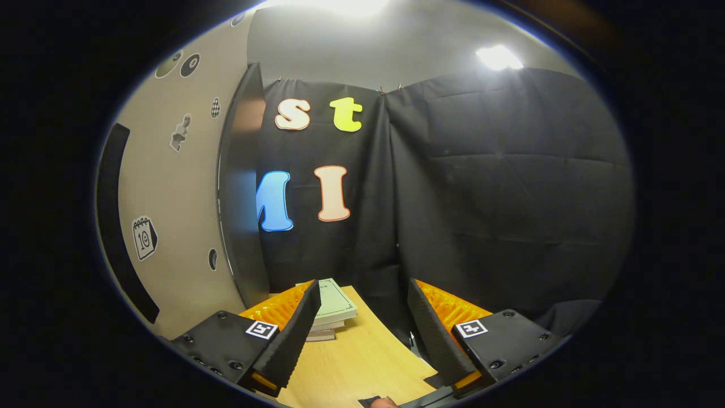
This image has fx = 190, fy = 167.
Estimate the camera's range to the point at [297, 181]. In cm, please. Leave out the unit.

77.9

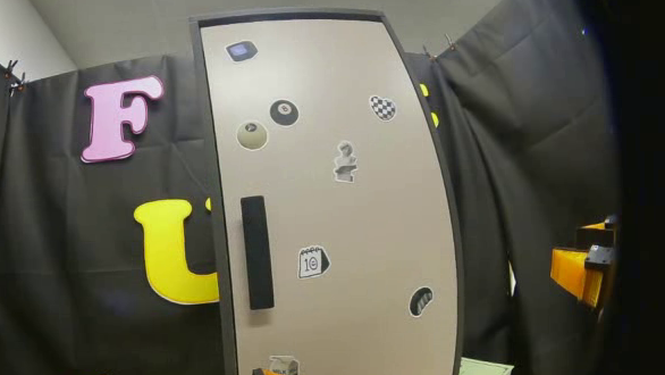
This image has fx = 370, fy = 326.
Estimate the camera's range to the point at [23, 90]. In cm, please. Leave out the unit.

101.7

